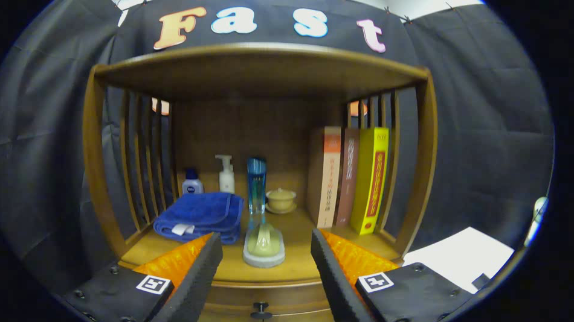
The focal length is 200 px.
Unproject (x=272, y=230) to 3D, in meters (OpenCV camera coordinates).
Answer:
(-0.026, 0.158, 0.368)

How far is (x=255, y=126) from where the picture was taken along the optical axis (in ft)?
1.880

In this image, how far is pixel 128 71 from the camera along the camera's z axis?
20.9 centimetres

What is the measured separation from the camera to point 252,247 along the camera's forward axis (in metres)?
0.319

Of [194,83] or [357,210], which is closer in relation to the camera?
[194,83]

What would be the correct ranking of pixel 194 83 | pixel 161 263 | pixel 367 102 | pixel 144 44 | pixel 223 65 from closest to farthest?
pixel 161 263 < pixel 223 65 < pixel 194 83 < pixel 367 102 < pixel 144 44

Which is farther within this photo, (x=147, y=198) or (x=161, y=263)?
(x=147, y=198)

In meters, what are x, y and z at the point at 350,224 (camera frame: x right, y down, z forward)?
(0.167, 0.187, 0.473)

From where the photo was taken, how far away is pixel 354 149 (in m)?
0.446

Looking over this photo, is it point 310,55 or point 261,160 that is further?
point 261,160

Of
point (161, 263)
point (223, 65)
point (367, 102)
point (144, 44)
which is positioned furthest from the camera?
point (144, 44)

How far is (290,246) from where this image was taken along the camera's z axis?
380 mm

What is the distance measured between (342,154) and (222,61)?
335 mm

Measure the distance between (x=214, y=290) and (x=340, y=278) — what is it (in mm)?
277

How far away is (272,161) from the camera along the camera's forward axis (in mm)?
595

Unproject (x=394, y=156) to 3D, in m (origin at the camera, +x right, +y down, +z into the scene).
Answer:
(0.225, -0.010, 0.371)

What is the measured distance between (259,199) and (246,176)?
3.61 inches

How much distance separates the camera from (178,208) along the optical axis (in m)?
0.393

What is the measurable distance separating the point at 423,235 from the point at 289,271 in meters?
1.235

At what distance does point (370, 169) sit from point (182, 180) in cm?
53.7

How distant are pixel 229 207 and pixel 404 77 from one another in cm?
47.4

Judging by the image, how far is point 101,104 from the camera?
0.674ft

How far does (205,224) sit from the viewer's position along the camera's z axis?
36.2 centimetres
